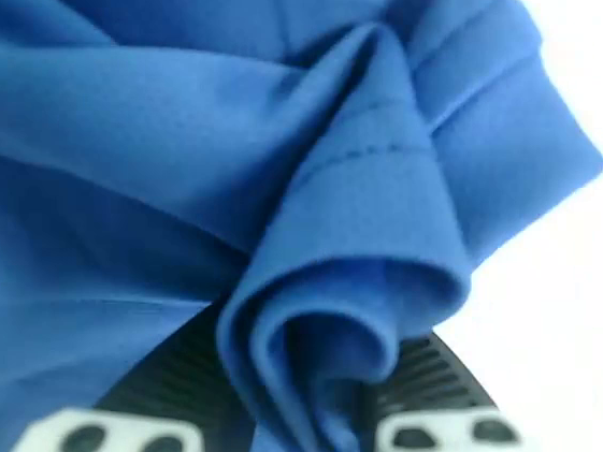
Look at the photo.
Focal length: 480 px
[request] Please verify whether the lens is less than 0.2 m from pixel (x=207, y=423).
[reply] Yes
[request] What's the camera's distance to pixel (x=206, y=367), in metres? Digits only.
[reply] 0.095
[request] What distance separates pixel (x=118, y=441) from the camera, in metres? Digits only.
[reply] 0.073
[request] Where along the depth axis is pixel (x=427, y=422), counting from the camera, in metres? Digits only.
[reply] 0.077
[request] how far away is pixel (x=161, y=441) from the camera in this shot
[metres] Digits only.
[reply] 0.074
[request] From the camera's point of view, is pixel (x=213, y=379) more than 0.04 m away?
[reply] Yes
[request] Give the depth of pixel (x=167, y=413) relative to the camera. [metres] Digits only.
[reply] 0.083
